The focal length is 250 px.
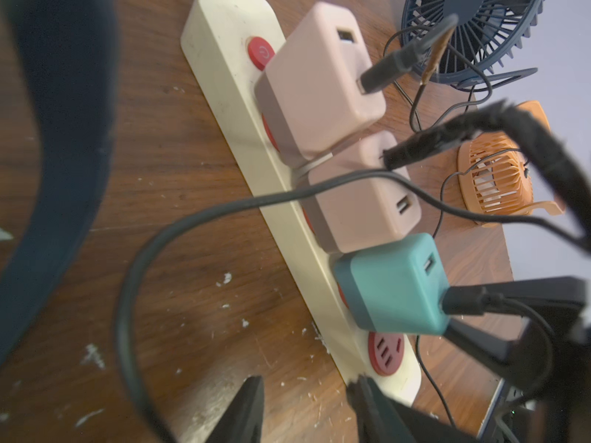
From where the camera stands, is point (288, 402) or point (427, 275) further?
point (288, 402)

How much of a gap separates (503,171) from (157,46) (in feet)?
1.460

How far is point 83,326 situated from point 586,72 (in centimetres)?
73.1

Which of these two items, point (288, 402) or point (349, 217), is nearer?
point (349, 217)

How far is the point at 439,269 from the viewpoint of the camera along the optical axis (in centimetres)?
12.3

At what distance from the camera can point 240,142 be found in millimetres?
150

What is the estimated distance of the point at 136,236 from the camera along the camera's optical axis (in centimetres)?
11.9

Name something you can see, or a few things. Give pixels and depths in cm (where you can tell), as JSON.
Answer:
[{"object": "power strip", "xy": [221, 77], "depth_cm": 14.0}, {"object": "free red socket", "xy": [386, 353], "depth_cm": 15.0}, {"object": "black plug", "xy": [465, 301]}, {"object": "teal adapter", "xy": [390, 284], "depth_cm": 12.1}]

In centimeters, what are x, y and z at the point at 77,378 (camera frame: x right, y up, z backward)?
(-8.2, -5.6, -9.4)

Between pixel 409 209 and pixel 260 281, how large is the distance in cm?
9.5

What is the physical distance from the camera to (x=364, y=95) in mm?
104

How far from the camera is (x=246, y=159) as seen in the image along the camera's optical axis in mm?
152

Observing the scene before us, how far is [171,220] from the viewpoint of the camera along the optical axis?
5.13 inches

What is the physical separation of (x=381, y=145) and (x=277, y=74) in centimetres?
5.5

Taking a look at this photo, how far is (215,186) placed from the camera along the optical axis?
0.149m

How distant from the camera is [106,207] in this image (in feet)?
0.377

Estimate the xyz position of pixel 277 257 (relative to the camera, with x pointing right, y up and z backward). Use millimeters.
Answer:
(-11, -23, -167)

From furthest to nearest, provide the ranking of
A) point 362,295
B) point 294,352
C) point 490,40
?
point 490,40, point 294,352, point 362,295
